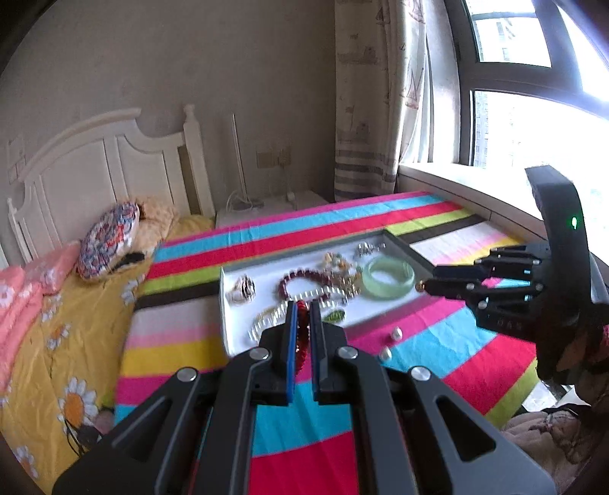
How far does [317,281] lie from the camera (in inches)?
13.51

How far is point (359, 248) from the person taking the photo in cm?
39.2

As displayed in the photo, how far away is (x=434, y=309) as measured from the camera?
27.0 centimetres

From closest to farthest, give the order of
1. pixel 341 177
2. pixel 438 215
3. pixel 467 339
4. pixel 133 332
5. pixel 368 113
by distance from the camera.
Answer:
pixel 467 339, pixel 133 332, pixel 438 215, pixel 368 113, pixel 341 177

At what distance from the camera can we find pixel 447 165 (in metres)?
0.802

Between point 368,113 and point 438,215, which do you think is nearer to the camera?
point 438,215

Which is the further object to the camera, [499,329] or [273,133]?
[273,133]

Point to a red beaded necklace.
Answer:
[303, 335]

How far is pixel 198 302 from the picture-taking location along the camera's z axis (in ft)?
1.070

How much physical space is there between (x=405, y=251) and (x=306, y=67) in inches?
42.93

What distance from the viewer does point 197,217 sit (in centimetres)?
102.3

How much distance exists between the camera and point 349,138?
35.72 inches

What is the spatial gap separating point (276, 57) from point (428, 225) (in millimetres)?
1052

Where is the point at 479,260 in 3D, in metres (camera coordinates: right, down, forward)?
(0.168, 0.009, 0.179)

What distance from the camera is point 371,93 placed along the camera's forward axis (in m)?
0.780

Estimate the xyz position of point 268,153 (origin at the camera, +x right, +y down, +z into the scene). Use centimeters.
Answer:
(-17.9, -48.8, 109.5)

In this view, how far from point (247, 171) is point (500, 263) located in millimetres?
1126

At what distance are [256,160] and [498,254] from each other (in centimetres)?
111.0

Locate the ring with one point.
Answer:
[421, 285]
